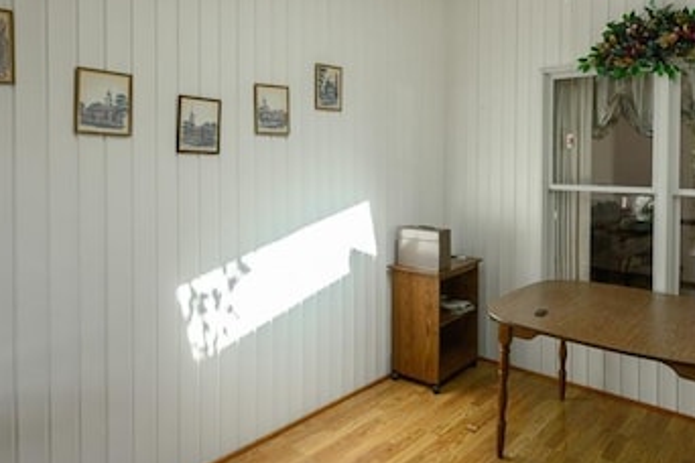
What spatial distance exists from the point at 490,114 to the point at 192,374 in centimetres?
248

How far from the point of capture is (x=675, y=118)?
2.99 m

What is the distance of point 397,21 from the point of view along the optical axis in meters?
3.64

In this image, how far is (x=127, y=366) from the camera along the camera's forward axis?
105 inches

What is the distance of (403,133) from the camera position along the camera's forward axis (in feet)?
12.5

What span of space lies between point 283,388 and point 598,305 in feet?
5.79

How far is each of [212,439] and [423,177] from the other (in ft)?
6.90

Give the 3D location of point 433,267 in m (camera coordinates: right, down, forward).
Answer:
(0.57, 0.21, 3.61)

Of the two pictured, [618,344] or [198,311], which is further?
[198,311]

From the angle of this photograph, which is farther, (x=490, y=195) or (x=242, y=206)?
(x=490, y=195)

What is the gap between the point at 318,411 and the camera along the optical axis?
138 inches

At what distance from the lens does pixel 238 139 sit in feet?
9.62

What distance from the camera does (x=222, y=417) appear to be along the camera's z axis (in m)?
3.03

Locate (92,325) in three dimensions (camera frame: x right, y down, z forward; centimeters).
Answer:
(-105, 38, 255)

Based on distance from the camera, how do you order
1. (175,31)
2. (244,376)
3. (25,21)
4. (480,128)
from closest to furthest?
(25,21) → (175,31) → (244,376) → (480,128)

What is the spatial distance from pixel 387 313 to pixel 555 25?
7.20ft

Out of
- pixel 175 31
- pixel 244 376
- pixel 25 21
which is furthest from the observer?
pixel 244 376

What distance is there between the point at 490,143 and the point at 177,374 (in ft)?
7.96

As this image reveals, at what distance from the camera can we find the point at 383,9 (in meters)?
3.55

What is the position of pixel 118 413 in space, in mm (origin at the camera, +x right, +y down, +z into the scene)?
(-977, 772, 2672)

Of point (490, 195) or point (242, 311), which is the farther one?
point (490, 195)

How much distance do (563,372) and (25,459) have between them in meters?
2.75

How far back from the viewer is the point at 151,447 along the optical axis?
9.15 feet
